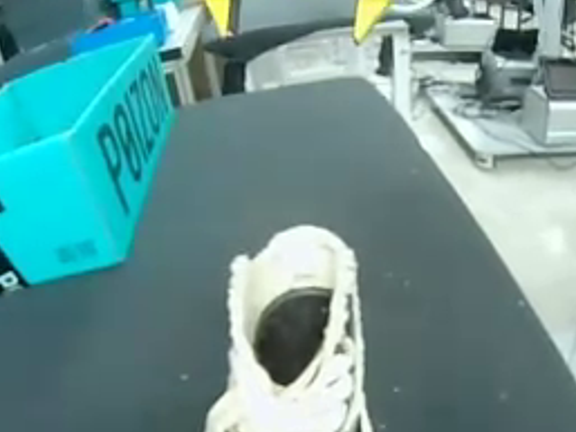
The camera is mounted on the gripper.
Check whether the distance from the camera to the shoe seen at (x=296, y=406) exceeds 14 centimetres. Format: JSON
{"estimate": true}

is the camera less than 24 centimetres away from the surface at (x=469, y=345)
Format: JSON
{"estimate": false}

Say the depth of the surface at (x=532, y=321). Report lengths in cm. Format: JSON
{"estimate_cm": 34.4}

